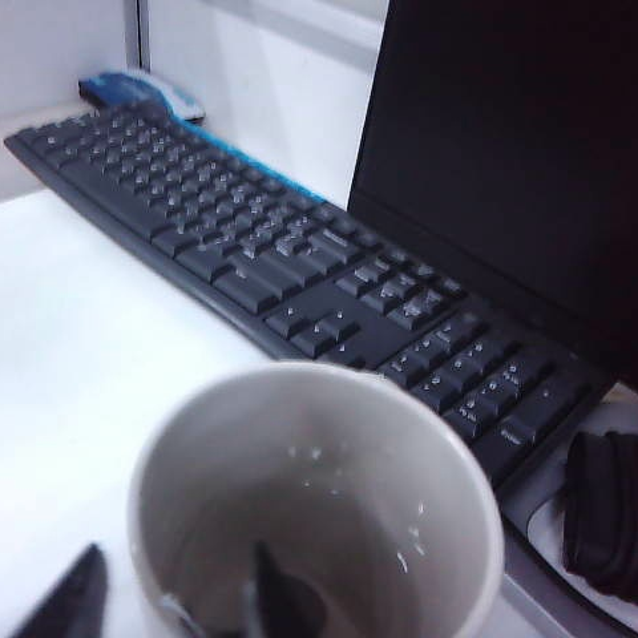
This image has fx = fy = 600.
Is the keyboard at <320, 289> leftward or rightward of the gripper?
I'm going with right.
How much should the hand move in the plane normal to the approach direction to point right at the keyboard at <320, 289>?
It's 5.3 centimeters right and 8.6 centimeters down.
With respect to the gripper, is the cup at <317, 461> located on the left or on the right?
Right, judging by the image.
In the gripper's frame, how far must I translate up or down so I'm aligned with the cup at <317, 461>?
Go 4.9 centimeters down.
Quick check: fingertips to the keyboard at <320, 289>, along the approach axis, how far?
That'd be 24.3 centimeters.
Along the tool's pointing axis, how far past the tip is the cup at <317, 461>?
Around 6.9 centimeters forward.
